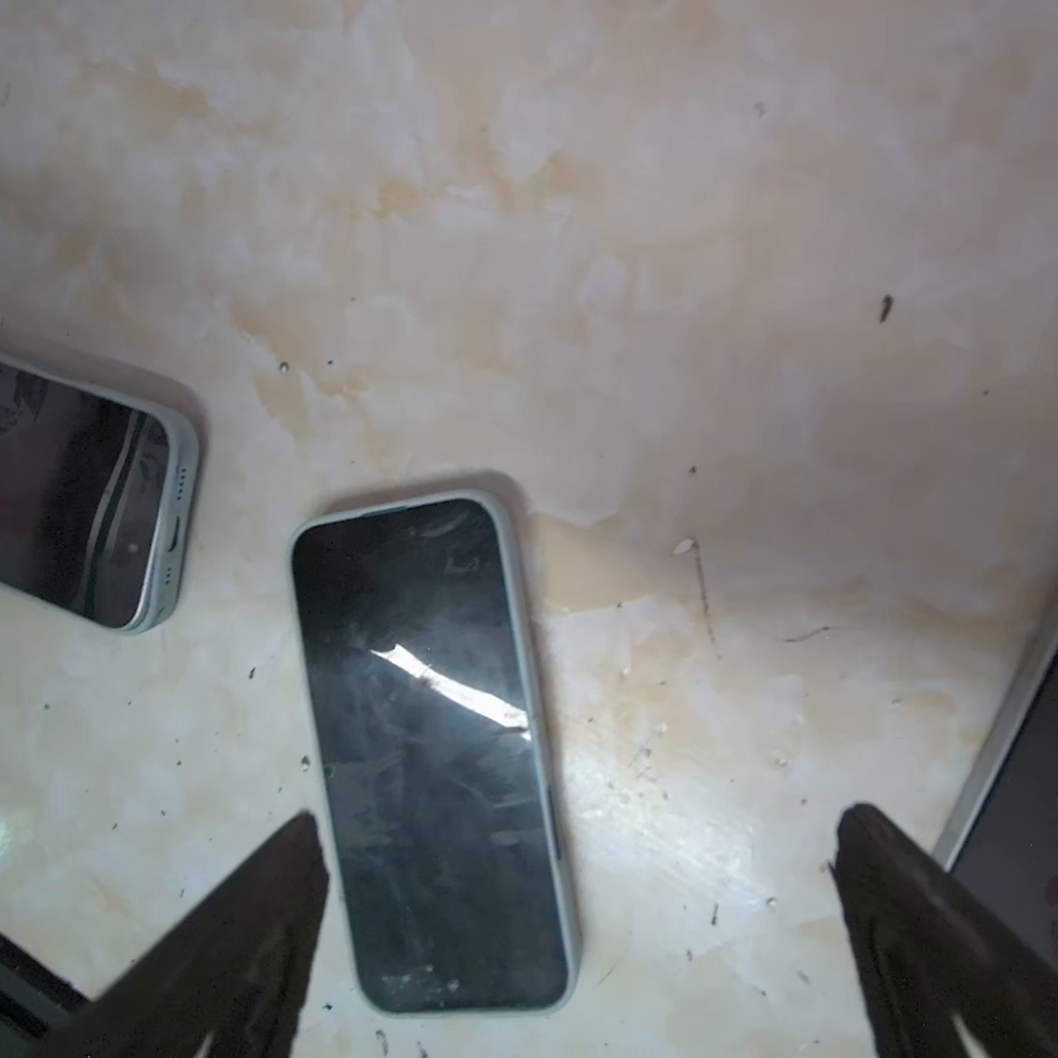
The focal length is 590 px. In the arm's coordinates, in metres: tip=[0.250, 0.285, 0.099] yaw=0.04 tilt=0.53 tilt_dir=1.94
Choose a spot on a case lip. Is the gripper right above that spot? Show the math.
Case lip: at (571, 935)
Going straight down, the gripper lands at: (639, 696)
Gap right in the picture ≈ -0.021 m
Gap up in the picture ≈ -0.067 m
Picture right, in the arm's axes = (cos(yaw), sin(yaw)) = (cos(0.04), sin(0.04)) = (0.999, 0.040)
Picture up, in the arm's axes = (-sin(yaw), cos(yaw)) = (-0.040, 0.999)
Move = gap right · picture right + gap up · picture up = -0.021 · (0.999, 0.040) + (-0.067) · (-0.040, 0.999) = (-0.018, -0.068) m
New position = tip + move = (0.250, 0.285) + (-0.018, -0.068) = (0.232, 0.217) m
Length of the move = √((-0.018)² + (-0.068)²) = 0.070 m
Lined up (within 0.02 m)? 0.070 ≥ 0.02, so no
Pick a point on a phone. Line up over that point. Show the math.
Phone: at (13, 468)
Going straight down, the gripper lands at: (639, 696)
Gap right in the picture ≈ -0.216 m
Gap up in the picture ≈ 0.066 m
Picture right, in the arm's axes = (cos(yaw), sin(yaw)) = (cos(0.04), sin(0.04)) = (0.999, 0.040)
Picture up, in the arm's axes = (-sin(yaw), cos(yaw)) = (-0.040, 0.999)
Move = gap right · picture right + gap up · picture up = -0.216 · (0.999, 0.040) + 0.066 · (-0.040, 0.999) = (-0.218, 0.057) m
New position = tip + move = (0.250, 0.285) + (-0.218, 0.057) = (0.032, 0.342) m
Length of the move = √((-0.218)² + 0.057²) = 0.225 m
Lined up before the move (within 0.02 m)? 0.225 ≥ 0.02, so no
